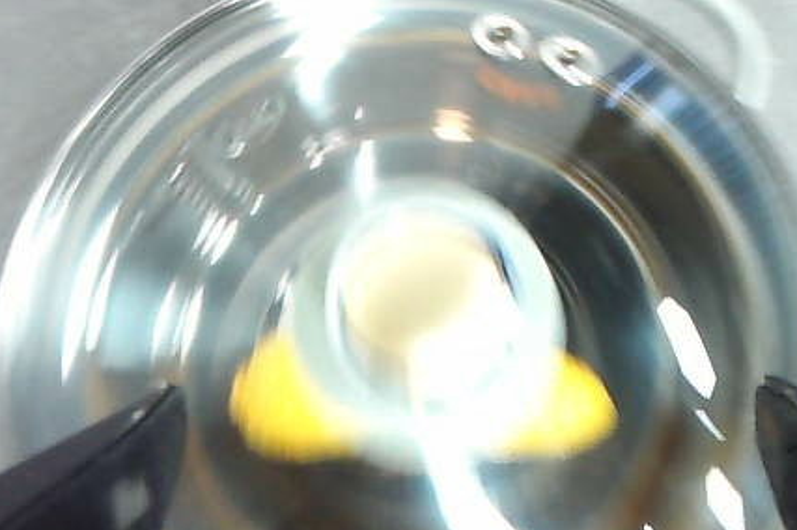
The off-center distance of the knob near column 422, row 299 from the gripper centerline is 12 mm left.
The approach depth from the fingertips to the knob near column 422, row 299 is about 62 mm.
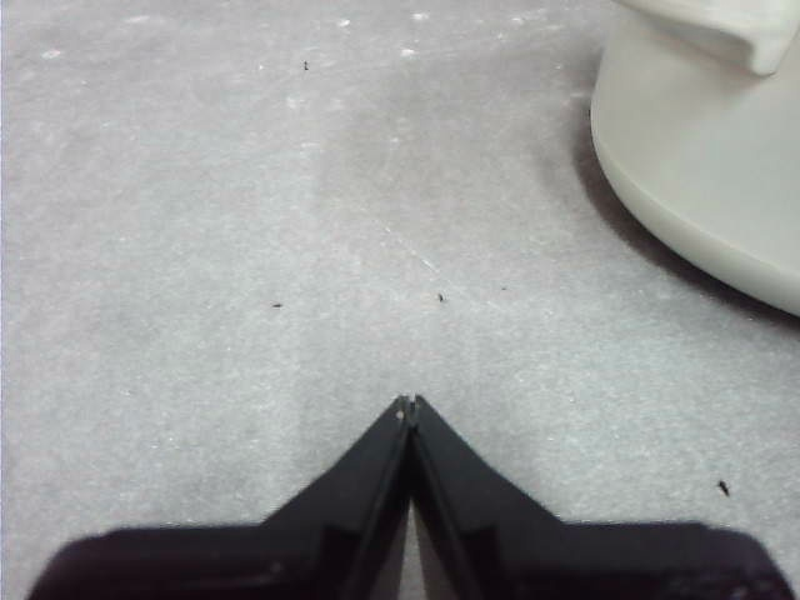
The off-center distance of the pot near column 701, row 161 from the gripper centerline is 105 mm right.
The approach depth from the fingertips to the pot near column 701, row 161 is about 95 mm.
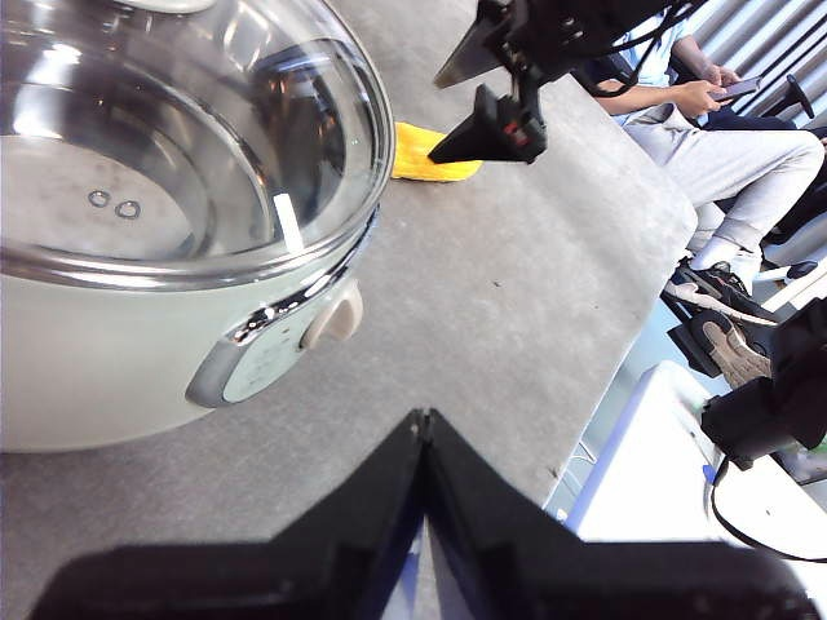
The off-center distance of the white box near column 646, row 505 from the gripper centerline is 165 mm right.
The approach depth from the fingertips to the pot near column 116, row 376 is about 59 mm.
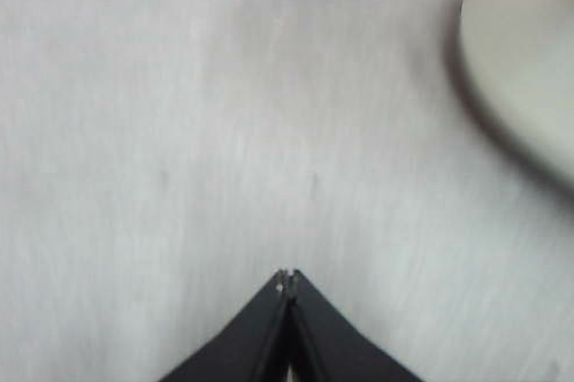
The off-center distance of the pot near column 556, row 56 from the gripper centerline is 105 mm right.
The approach depth from the fingertips to the pot near column 556, row 56 is about 96 mm.
